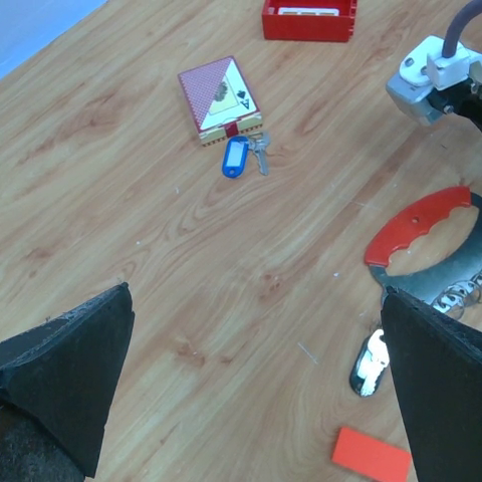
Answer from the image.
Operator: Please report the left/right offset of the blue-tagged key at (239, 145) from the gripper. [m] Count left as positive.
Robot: 0.021
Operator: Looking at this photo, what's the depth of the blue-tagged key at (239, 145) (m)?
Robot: 0.435
